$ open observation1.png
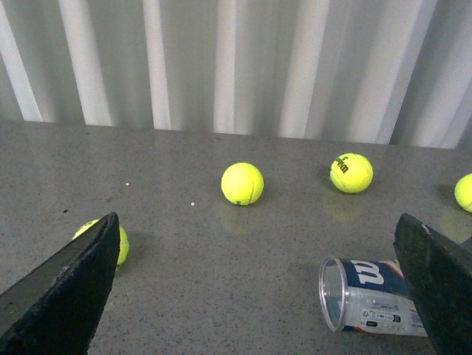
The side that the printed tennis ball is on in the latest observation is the right.
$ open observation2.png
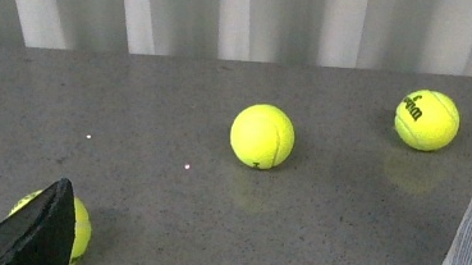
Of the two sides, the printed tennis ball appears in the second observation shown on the right.
